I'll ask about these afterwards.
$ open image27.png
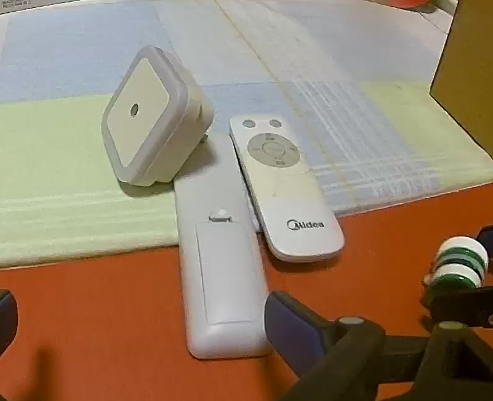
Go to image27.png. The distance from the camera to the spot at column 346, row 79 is 15.2 inches.
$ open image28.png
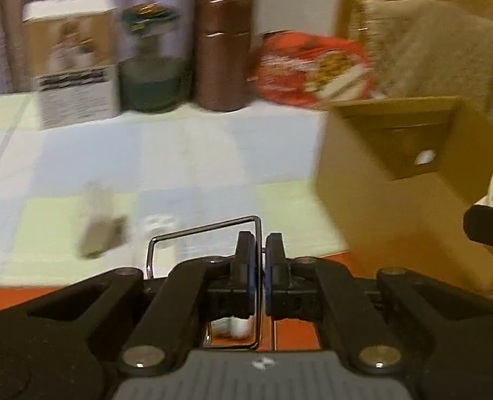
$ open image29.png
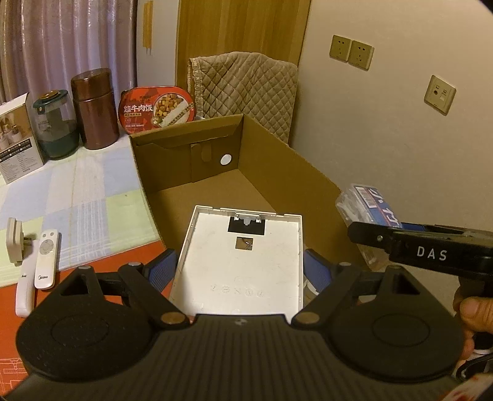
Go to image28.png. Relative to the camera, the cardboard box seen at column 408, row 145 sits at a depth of 20.2 inches.
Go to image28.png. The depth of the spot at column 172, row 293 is 3.4 inches.
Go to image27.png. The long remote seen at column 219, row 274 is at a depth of 8.0 inches.
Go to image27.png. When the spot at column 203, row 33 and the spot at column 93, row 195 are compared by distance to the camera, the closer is the spot at column 93, row 195.
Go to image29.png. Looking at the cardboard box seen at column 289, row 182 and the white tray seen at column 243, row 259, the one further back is the cardboard box.
